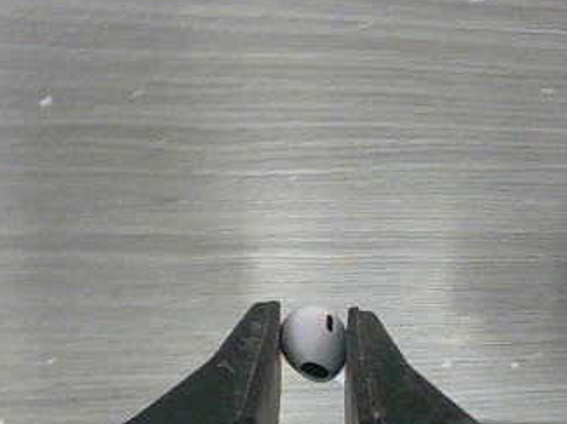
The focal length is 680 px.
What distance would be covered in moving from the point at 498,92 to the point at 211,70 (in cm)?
13.2

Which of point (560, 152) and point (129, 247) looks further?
point (560, 152)

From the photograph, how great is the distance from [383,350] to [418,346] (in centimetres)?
20.3

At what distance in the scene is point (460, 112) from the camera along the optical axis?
1.021 feet

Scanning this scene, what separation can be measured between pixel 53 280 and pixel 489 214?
195 mm

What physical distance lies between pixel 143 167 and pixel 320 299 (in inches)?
3.75

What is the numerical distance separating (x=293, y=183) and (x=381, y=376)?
20.3 centimetres

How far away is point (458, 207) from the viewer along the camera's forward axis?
1.021 ft

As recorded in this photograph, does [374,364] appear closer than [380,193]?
Yes

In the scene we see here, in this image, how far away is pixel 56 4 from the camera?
28.6cm

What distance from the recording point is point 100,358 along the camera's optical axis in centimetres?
28.8

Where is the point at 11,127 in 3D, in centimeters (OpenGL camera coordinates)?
(-11.0, 3.4, -28.3)

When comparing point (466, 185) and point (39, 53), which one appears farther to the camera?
point (466, 185)

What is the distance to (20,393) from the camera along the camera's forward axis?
11.14 inches

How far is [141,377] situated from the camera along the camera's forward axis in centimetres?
29.0

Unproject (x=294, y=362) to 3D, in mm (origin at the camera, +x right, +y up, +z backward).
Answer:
(2, -30, -135)

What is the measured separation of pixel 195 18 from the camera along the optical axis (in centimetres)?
29.4

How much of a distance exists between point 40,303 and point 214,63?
12.4 cm

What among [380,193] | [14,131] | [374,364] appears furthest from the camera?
[380,193]

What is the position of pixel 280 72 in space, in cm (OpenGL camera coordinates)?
(-0.1, 6.0, -29.9)

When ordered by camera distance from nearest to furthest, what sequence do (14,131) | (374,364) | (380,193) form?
1. (374,364)
2. (14,131)
3. (380,193)

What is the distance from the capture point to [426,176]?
309mm

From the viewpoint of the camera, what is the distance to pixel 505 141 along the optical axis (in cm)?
31.4
